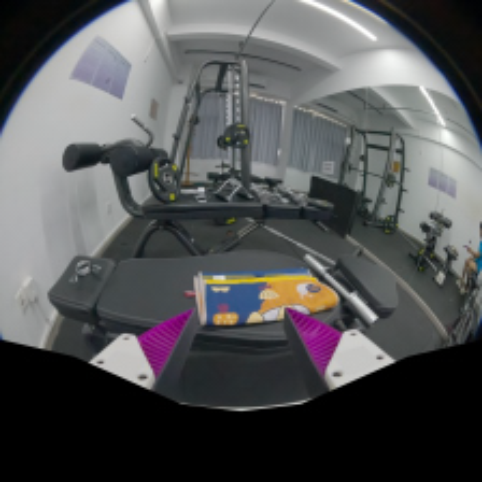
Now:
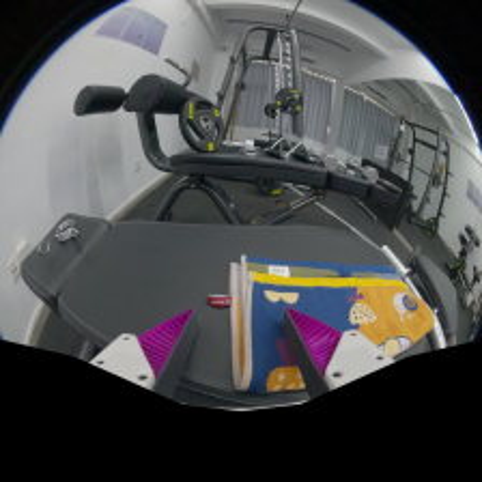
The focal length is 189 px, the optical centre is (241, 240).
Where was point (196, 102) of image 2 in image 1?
[159, 161]
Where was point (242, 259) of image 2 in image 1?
[199, 273]
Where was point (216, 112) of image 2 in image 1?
[174, 167]
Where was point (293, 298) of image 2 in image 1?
[227, 289]
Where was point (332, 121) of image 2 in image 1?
[282, 143]
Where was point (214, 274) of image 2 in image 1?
[185, 283]
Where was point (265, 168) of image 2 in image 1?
[213, 211]
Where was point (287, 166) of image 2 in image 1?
[230, 206]
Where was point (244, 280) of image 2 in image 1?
[201, 284]
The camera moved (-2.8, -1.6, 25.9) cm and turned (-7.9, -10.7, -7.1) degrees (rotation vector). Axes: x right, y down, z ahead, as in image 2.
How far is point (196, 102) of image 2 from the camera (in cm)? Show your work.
Match in image 1: (159, 161)
Lens distortion: too large to triangulate
Depth ≈ 57.5 cm
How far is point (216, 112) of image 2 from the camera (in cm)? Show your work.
Match in image 1: (174, 167)
Lens distortion: too large to triangulate
Depth ≈ 68.5 cm
